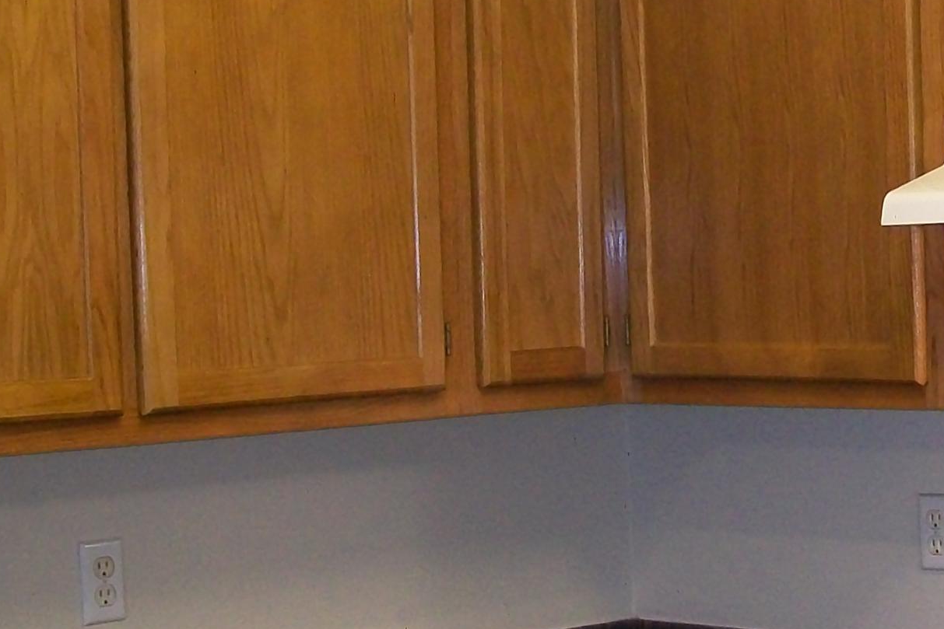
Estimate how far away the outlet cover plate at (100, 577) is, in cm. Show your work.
Endpoints: (99, 541), (104, 623)
True size ≈ 11.3 cm
Apparent size = √((104 − 99)² + (623 − 541)²) = 82 px
Focal length ≈ 2290 px
Distance = focal length × true size / apparent size = 2290 × 11.3 / 82 = 315.6 cm
